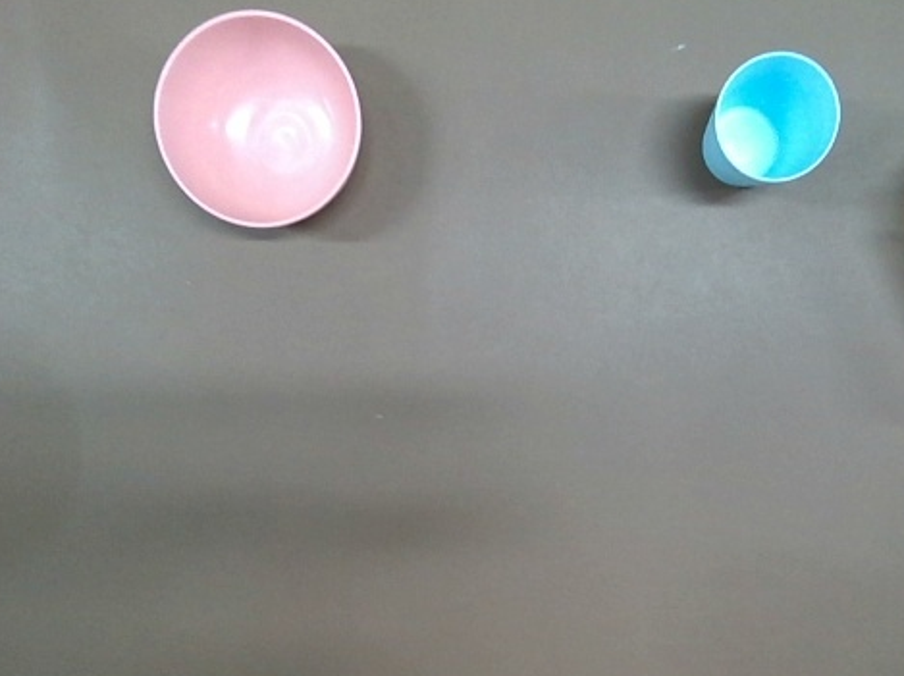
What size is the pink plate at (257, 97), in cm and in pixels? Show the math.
Actual size ~ 13.5 cm
Edge pixels: (185, 191), (329, 46)
Apparent size = sqrt((329 - 185)**2 + (191 - 46)**2) = 204 px
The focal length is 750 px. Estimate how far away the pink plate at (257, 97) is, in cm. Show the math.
Distance = focal length * actual size / apparent size = 750 * 13.5 / 204 = 49.6 cm
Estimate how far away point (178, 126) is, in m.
0.488
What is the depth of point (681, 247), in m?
0.544
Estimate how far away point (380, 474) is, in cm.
57.1
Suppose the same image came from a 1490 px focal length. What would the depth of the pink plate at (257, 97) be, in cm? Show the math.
Distance = focal length * actual size / apparent size = 1490 * 13.5 / 204 = 98.6 cm
